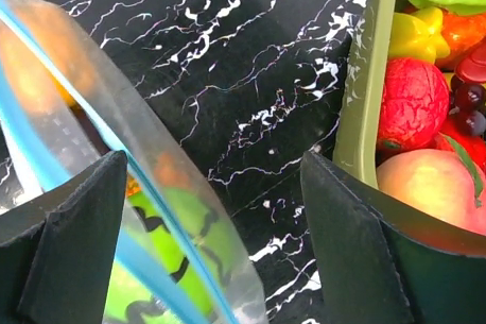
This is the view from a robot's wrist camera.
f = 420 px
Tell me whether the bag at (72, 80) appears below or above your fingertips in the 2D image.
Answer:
Above.
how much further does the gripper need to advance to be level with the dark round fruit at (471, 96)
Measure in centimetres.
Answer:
11.2
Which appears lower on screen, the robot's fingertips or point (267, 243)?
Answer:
Point (267, 243).
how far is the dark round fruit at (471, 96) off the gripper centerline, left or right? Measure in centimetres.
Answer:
18.3 to the right
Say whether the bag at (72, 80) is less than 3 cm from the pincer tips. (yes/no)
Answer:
No.
